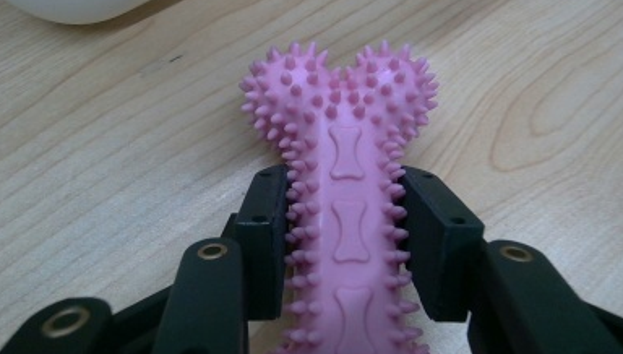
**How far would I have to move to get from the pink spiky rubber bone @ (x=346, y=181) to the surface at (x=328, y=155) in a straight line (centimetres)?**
0.8 cm

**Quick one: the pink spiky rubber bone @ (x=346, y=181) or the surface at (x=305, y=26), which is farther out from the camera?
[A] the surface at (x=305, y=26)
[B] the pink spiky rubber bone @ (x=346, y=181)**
A

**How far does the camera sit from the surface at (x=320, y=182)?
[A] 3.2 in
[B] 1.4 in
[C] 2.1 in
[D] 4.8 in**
A

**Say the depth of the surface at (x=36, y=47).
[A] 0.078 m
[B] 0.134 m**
B

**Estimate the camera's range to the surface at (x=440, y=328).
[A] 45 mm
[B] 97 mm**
B

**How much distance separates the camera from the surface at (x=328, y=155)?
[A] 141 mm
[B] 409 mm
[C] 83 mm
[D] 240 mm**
C

